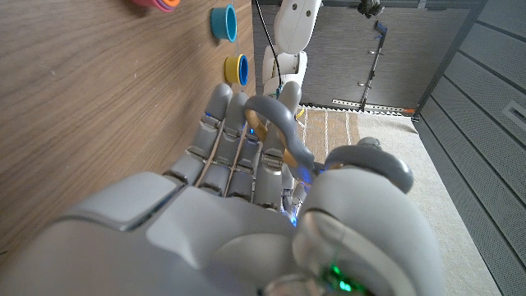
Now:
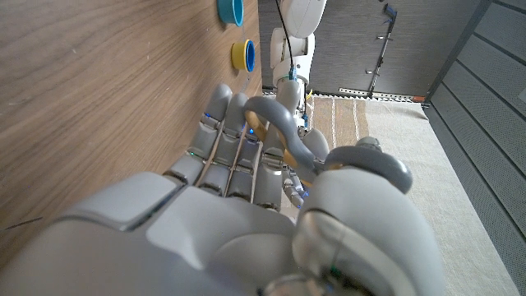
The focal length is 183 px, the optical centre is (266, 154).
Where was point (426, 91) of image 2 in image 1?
[416, 104]
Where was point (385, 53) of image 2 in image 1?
[376, 66]
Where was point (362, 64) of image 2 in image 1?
[355, 77]
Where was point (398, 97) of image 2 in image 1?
[389, 109]
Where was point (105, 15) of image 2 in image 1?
[90, 35]
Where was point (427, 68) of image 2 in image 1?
[416, 82]
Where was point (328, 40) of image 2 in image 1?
[321, 53]
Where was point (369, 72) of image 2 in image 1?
[361, 85]
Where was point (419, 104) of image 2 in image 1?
[409, 118]
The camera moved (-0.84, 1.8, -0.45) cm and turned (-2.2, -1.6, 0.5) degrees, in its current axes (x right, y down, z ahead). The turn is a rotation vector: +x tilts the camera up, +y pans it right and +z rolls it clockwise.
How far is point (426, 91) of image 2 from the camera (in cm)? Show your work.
Same point in image 1: (416, 104)
Lens distortion: small
With the camera's turn undone = (416, 104) rotated by (2.2, 1.6, -0.5) degrees = (426, 94)
Parallax in y = 94 - 91 = 3 px, too small to triangulate
Estimated depth ≈ 188.6 cm
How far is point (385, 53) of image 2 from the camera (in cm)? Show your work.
Same point in image 1: (376, 66)
Lens distortion: small, but non-square pixels can throw off triangulation
Estimated depth ≈ 177.0 cm
